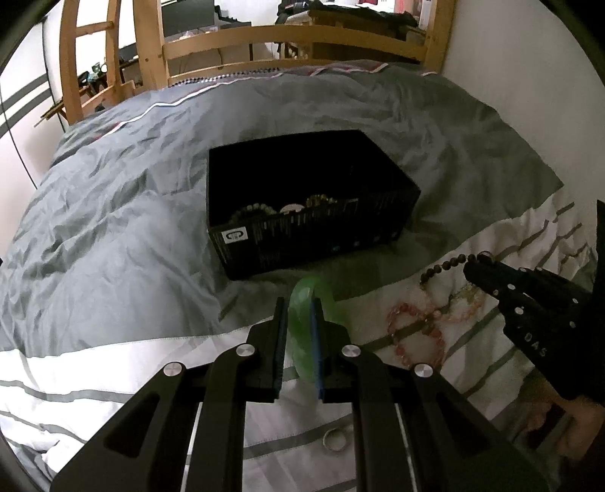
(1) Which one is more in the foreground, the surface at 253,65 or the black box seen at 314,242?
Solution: Between the surface at 253,65 and the black box seen at 314,242, the lens is nearest to the black box seen at 314,242.
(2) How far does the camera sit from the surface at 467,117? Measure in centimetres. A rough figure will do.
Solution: The range from the camera to the surface at 467,117 is 39 cm.
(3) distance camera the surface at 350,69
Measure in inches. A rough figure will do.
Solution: The surface at 350,69 has a depth from the camera of 17 in.
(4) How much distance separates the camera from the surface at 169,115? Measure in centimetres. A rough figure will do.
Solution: The surface at 169,115 sits 35 cm from the camera.
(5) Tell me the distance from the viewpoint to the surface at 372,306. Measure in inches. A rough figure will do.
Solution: In this image, the depth of the surface at 372,306 is roughly 7 in.
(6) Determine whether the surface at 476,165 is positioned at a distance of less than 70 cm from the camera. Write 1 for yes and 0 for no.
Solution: 1
